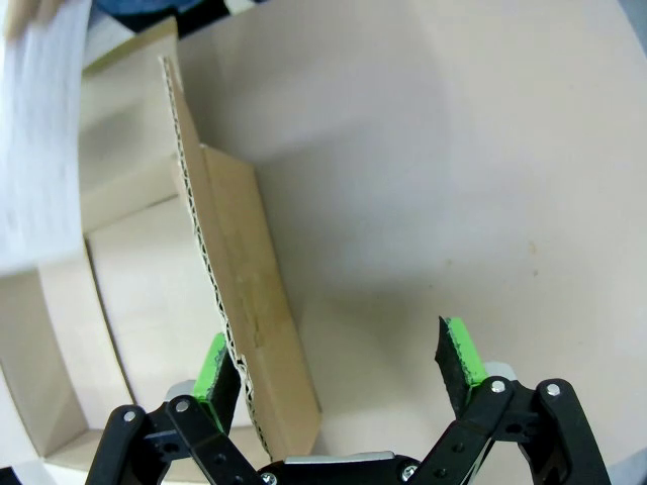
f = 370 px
### I need the actual distance from the point at [596, 374] to the point at [343, 35], not the on-screen one. Tell me briefly.
About 418 mm apart.

### 120 mm: is the point at [119, 58] farther than that from the camera? Answer yes or no.
yes

### Guess how far the point at [423, 144] is from the lens. Answer in a sentence.
The camera is 305 mm from the point at [423, 144].

### Estimate the distance that separates the point at [119, 58] and the point at [455, 136]. Tell me briefly.
~291 mm

